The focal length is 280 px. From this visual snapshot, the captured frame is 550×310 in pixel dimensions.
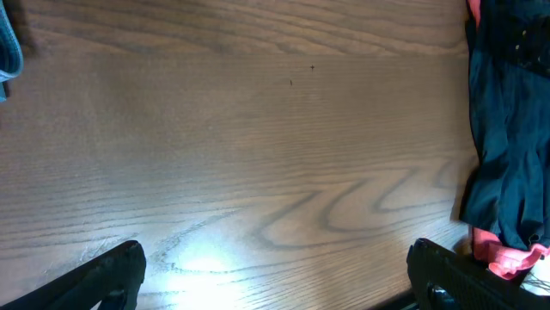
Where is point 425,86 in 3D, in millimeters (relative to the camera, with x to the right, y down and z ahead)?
(246, -113, 458)

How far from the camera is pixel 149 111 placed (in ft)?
0.934

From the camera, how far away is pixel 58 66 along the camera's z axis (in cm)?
25.1

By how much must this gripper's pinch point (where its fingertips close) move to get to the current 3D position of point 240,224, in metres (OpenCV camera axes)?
(-0.043, 0.048, 0.237)

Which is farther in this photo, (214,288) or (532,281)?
(532,281)

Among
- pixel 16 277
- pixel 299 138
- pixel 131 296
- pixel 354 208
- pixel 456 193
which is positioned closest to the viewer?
pixel 131 296

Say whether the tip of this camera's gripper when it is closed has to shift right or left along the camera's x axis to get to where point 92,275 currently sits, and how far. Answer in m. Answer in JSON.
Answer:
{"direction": "left", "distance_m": 0.046}

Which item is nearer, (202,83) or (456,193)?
(202,83)

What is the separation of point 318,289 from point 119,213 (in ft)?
0.893

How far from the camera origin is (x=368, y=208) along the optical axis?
1.366 ft

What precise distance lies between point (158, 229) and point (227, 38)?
0.222 meters

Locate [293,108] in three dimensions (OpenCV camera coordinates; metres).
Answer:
(0.021, -0.060, 0.355)

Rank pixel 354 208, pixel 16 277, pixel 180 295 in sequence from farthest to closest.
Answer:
pixel 354 208
pixel 180 295
pixel 16 277

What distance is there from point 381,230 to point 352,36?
290 mm

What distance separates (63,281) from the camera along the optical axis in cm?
6.5

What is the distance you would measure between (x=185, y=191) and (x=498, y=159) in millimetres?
539

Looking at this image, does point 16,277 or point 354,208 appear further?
point 354,208

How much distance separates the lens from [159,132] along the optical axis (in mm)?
289

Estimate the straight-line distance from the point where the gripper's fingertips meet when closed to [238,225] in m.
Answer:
0.245

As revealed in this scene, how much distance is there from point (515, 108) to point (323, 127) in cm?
39.7

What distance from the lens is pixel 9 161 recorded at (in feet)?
0.786

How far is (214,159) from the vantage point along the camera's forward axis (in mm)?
316

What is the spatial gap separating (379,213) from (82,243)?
0.380 meters

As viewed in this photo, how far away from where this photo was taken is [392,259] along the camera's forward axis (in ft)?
1.456

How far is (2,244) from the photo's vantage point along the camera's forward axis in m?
0.240

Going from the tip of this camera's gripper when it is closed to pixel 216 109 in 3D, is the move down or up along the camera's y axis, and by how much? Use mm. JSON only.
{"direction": "up", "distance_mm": 85}

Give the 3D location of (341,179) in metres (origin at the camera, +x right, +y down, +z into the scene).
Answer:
(0.091, 0.034, 0.392)
